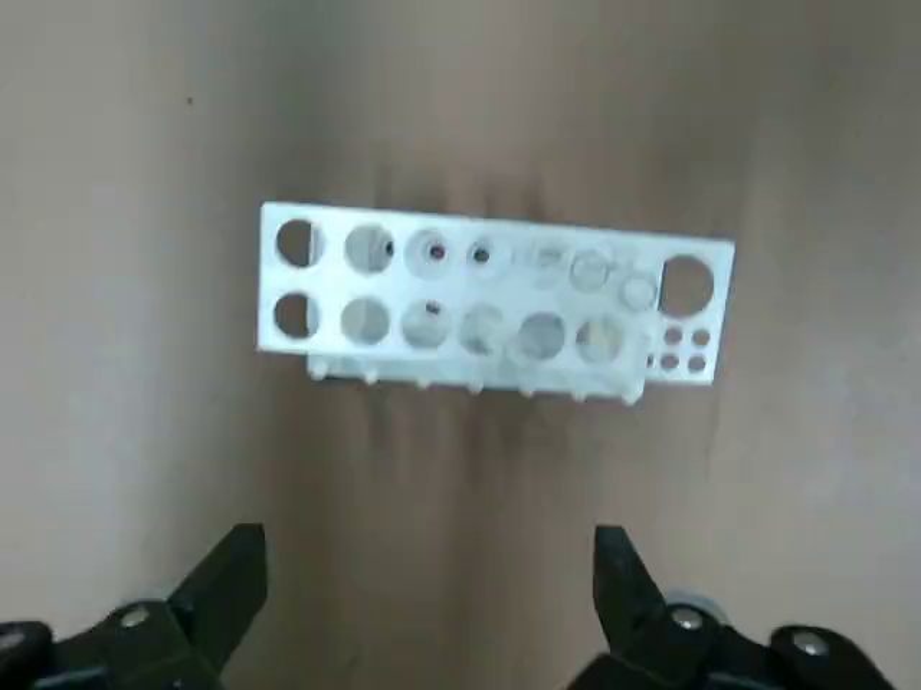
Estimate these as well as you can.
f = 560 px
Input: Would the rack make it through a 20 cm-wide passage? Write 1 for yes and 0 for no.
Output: 1
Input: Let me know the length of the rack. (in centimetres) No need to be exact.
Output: 22 cm.
